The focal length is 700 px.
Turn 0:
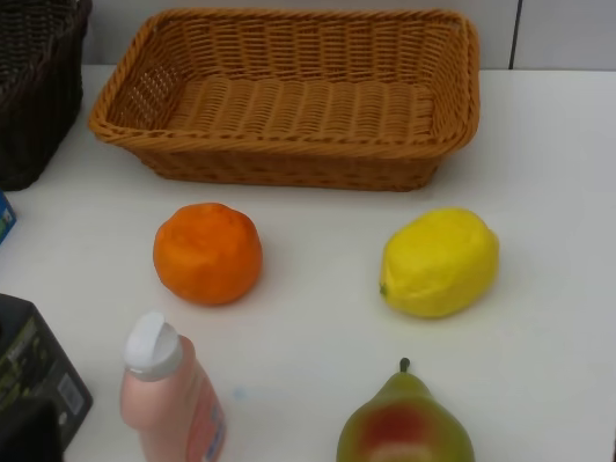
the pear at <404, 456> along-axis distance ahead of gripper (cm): 18
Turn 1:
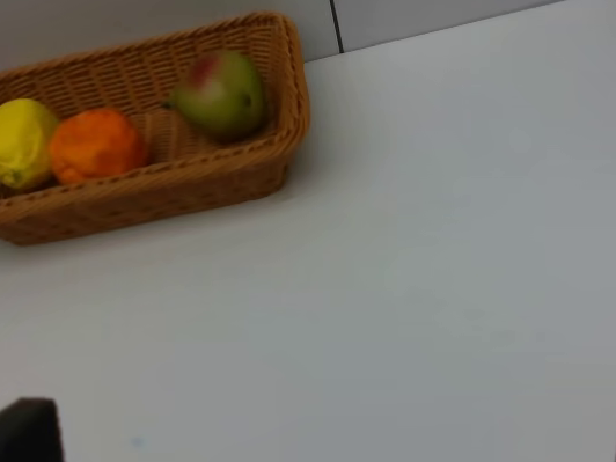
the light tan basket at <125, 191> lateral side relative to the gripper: left
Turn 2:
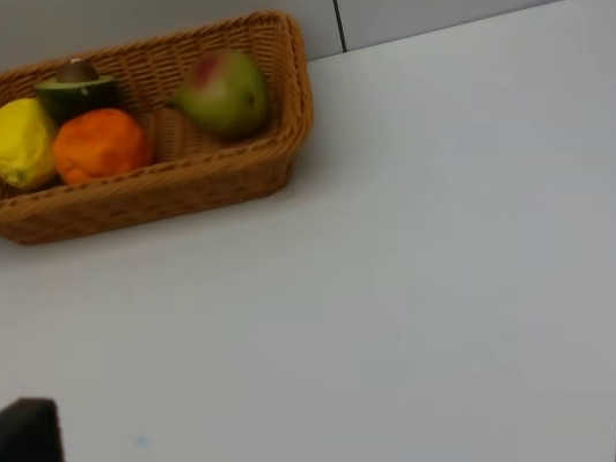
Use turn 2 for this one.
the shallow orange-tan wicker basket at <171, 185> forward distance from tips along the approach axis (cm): 38
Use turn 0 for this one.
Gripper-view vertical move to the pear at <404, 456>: down
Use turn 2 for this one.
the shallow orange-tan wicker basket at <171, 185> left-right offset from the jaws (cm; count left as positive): 11
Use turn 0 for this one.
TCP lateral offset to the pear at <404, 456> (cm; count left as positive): -4
